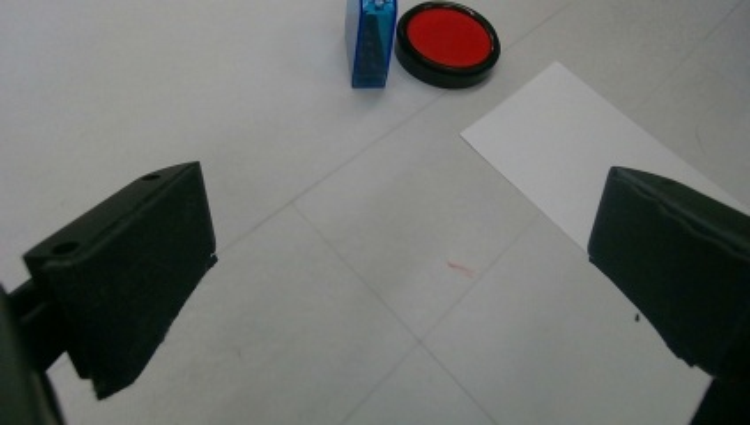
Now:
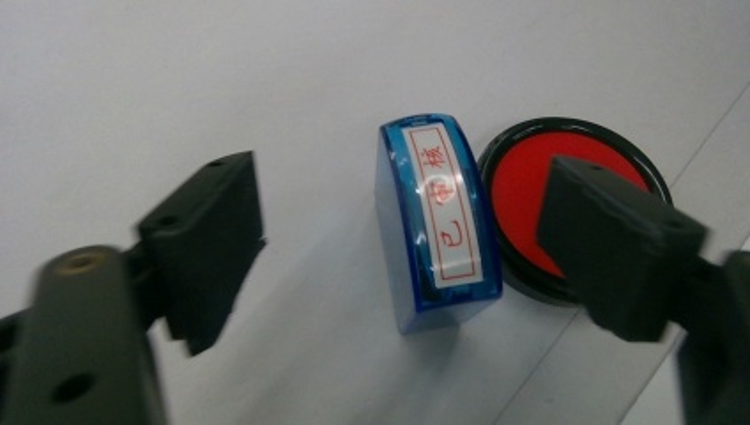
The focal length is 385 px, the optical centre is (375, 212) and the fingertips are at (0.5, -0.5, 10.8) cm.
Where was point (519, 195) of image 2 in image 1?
[420, 33]
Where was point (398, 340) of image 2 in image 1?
[351, 91]
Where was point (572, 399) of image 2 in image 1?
[438, 122]
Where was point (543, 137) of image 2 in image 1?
[432, 10]
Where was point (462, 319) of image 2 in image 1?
[386, 85]
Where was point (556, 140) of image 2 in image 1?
[439, 13]
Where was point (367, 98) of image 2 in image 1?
out of view
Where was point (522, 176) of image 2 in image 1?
[422, 25]
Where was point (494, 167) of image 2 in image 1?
[409, 19]
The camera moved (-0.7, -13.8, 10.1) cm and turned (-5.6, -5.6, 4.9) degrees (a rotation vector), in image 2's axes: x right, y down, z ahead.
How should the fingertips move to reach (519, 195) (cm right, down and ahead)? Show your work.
Match in image 1: (420, 33)
Lens distortion: small
With the camera's turn undone = (420, 33) rotated by (5.6, 5.6, -4.9) degrees = (444, -23)
Shift in y = -23 - 195 = -218 px
Pixels from centre = -23 - 212 = -235 px
Depth = (focal length * move down - pixels from centre * move ahead) / shift = (385 * (-13.8) - (-235) * 10.1) / (-218) = (-5313 - (-2373.5)) / (-218) = -2939.5 / (-218) = 13.5 cm
Right of the camera = (x - centre x) * depth / focal length = (519 - 375) * 13.5 / 385 = 5.0 cm
Down from the camera = (y - centre y) * depth / focal length = (195 - 212) * 13.5 / 385 = -0.6 cm
Offset = (right, down, depth) - fingertips = (5.0, -0.6, 13.5) - (0.5, -0.5, 10.8) = (4.5, -0.1, 2.7) cm
Is that point where the fingertips would close? no
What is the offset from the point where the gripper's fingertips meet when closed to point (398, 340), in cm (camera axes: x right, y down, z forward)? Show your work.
Match in image 1: (351, 91)
Lens distortion: small
With the camera's turn undone = (351, 91) rotated by (5.6, 5.6, -4.9) degrees = (376, 50)
Shift in y = 50 - 340 = -290 px
Pixels from centre = 50 - 212 = -162 px
Depth = (focal length * move down - pixels from centre * move ahead) / shift = (385 * (-13.8) - (-162) * 10.1) / (-290) = (-5313 - (-1636.2)) / (-290) = -3676.8 / (-290) = 12.7 cm
Right of the camera = (x - centre x) * depth / focal length = (398 - 375) * 12.7 / 385 = 0.8 cm
Down from the camera = (y - centre y) * depth / focal length = (340 - 212) * 12.7 / 385 = 4.2 cm
Offset = (right, down, depth) - fingertips = (0.8, 4.2, 12.7) - (0.5, -0.5, 10.8) = (0.3, 4.7, 1.9) cm
Is that point where the fingertips would close? no
